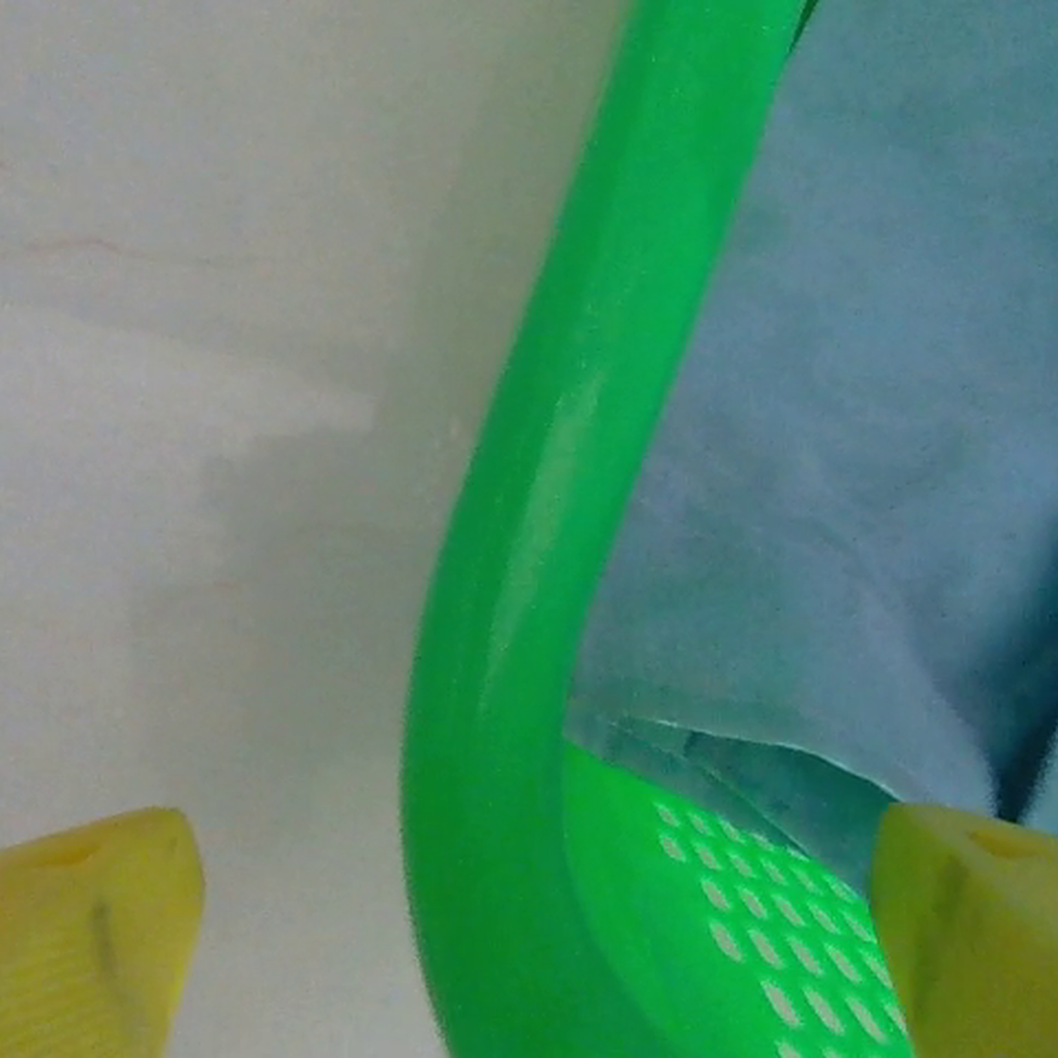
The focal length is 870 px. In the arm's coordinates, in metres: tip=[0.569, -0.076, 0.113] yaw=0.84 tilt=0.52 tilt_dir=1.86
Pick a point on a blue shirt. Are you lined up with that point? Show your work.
Blue shirt: pixel (915, 397)
Spot straight below the gripper: (412, 698)
Error right in the image: about 0.106 m
Error up in the image: about 0.060 m
Image right, in the arm's axes = (cos(yaw), sin(yaw)) = (cos(0.84), sin(0.84)) = (0.667, 0.745)
Image up, in the arm's axes = (-sin(yaw), cos(yaw)) = (-0.745, 0.667)
Move = error right * image right + error up * image up = 0.106 * (0.667, 0.745) + 0.060 * (-0.745, 0.667) = (0.026, 0.119) m
Goal = tip + move = (0.569, -0.076) + (0.026, 0.119) = (0.595, 0.043) m
Distance to move = sqrt(0.026^2 + 0.119^2) = 0.122 m
Lined up (within 0.02 m)? 0.122 >= 0.02, so no
